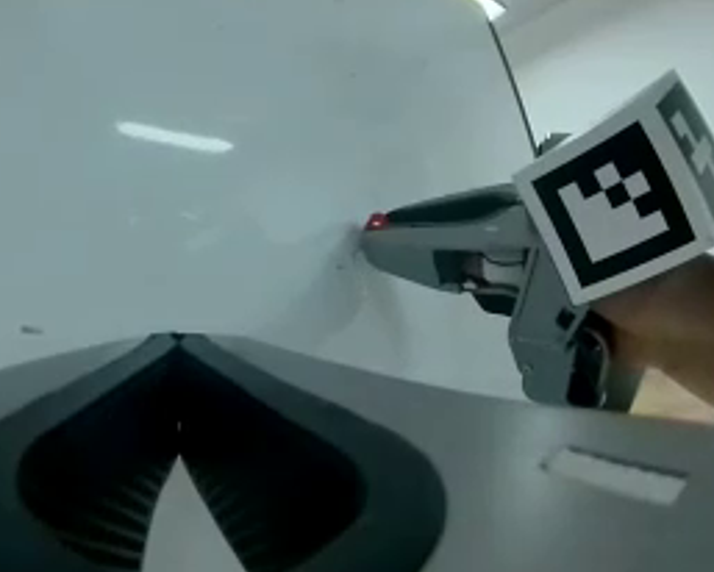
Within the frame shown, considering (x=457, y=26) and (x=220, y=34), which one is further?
(x=457, y=26)

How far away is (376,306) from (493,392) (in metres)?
0.211

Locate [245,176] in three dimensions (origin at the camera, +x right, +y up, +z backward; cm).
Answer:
(-6.2, 6.2, -23.6)

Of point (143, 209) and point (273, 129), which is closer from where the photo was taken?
point (143, 209)

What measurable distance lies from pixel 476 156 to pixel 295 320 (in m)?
0.371

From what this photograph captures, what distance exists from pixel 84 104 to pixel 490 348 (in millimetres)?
432

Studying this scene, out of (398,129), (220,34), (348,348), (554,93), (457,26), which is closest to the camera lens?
(220,34)

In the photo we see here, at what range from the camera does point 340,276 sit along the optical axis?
29.5cm

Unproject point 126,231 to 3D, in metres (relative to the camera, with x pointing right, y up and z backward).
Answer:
(-0.104, 0.020, -0.174)

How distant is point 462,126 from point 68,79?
0.465 metres

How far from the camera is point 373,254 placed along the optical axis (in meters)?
0.288

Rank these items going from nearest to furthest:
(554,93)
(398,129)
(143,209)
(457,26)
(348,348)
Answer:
(143,209) → (348,348) → (398,129) → (457,26) → (554,93)

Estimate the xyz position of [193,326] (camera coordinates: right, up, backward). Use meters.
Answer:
(-0.077, -0.023, -0.202)

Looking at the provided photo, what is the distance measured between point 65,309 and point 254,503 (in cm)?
11.7

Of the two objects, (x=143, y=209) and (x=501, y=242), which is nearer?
(x=143, y=209)

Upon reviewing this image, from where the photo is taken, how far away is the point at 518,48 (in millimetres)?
3238

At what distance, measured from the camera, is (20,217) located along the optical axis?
134 mm

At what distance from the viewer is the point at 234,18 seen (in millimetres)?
240

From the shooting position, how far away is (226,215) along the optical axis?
0.222 meters

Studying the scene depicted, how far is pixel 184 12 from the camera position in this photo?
0.206m

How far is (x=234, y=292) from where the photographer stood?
0.224 metres

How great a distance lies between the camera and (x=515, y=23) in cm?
326.2

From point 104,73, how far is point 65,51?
2.4cm
